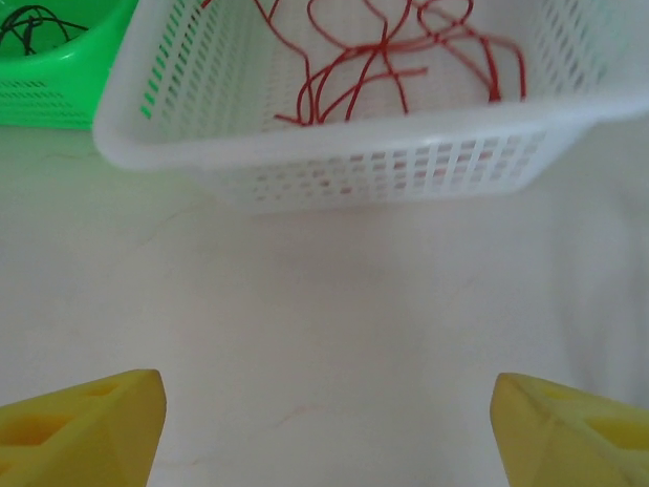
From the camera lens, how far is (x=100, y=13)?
46.1 cm

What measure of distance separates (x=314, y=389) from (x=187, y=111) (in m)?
0.181

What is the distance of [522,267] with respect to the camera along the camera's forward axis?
23.4 centimetres

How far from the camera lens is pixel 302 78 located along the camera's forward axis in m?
0.340

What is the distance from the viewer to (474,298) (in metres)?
0.230

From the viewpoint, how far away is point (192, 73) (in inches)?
10.44

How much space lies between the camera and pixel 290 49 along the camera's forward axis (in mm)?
362

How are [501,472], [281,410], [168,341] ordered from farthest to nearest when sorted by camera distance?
1. [168,341]
2. [281,410]
3. [501,472]

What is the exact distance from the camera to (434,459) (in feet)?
0.639

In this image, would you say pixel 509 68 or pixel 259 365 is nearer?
pixel 259 365

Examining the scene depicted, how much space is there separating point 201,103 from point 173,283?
0.393ft

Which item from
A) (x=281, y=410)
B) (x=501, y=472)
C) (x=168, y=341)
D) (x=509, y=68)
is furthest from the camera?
(x=509, y=68)

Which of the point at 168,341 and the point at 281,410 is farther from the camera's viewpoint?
the point at 168,341

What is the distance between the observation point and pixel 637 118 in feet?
0.885

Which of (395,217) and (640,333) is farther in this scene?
(395,217)

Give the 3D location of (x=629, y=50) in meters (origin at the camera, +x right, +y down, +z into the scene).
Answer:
(0.129, -0.082, 0.174)

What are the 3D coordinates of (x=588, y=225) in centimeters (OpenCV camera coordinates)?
(15.5, -1.1, 24.0)

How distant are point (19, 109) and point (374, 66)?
0.294 metres

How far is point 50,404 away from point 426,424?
174 mm

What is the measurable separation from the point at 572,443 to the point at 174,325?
23.3 cm

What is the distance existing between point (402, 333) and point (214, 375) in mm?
109

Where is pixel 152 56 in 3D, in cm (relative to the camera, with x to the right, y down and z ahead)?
(-9.9, -10.7, 23.4)

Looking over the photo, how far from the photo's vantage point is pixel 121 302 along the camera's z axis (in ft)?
0.888
